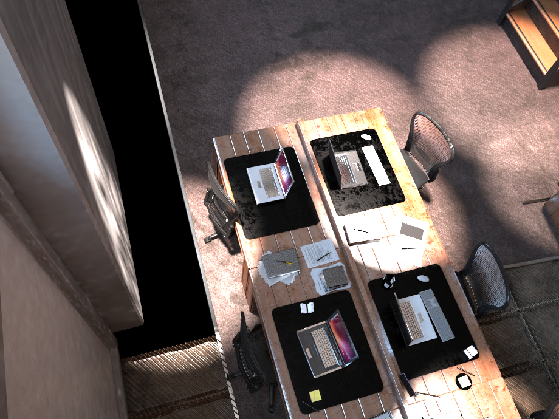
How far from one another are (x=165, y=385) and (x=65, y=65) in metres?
2.92

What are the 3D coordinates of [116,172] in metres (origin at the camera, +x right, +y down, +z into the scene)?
(-1.66, -0.38, 5.48)

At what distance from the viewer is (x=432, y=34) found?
7057 millimetres

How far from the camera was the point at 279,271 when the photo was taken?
14.8 feet

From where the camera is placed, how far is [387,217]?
4899 mm

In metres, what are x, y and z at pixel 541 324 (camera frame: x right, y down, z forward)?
(2.60, 1.14, 5.36)

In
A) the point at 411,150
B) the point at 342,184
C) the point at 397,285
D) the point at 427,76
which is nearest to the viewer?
the point at 397,285

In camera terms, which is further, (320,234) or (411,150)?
(411,150)

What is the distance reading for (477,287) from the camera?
4.79m

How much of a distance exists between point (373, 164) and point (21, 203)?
3.33 meters

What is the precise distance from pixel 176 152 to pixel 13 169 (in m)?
3.52

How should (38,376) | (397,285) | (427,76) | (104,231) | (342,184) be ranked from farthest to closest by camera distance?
1. (427,76)
2. (342,184)
3. (397,285)
4. (104,231)
5. (38,376)

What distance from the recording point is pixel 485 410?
4.20 meters

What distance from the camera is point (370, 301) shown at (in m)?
4.52

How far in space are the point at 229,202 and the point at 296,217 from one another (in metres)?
0.66

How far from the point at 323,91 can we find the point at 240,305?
2.81 meters

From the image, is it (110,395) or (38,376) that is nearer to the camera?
(38,376)

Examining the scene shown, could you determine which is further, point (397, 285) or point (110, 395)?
point (397, 285)

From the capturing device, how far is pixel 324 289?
4520 millimetres

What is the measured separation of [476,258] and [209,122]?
3191mm

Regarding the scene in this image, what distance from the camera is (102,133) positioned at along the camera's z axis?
4691 millimetres

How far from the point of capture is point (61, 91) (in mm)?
2722

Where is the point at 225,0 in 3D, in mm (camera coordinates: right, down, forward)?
(-707, -2720, 6983)
